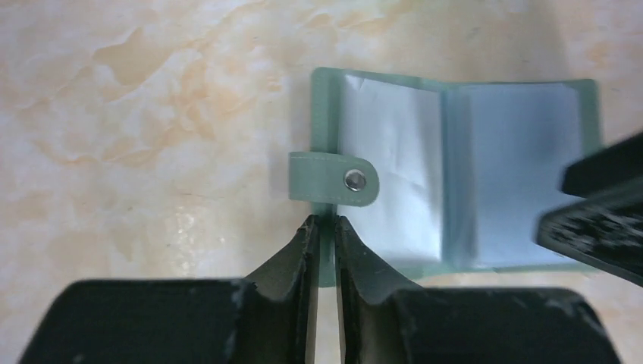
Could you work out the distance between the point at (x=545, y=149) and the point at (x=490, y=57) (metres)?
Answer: about 0.059 metres
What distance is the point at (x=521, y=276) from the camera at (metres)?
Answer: about 0.177 metres
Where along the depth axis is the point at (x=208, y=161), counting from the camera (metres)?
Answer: about 0.177 metres
